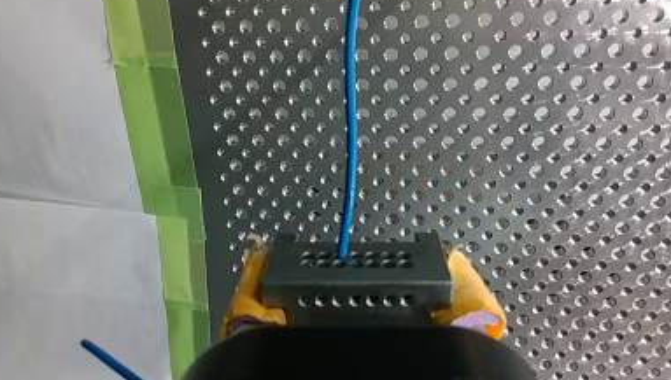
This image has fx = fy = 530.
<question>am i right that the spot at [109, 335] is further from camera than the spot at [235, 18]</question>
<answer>yes</answer>
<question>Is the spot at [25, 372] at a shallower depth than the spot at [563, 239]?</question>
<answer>no</answer>
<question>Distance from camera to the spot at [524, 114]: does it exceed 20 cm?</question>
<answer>yes</answer>
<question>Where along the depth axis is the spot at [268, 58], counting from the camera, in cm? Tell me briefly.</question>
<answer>The z-distance from the camera to the spot at [268, 58] is 37.2 cm.</answer>
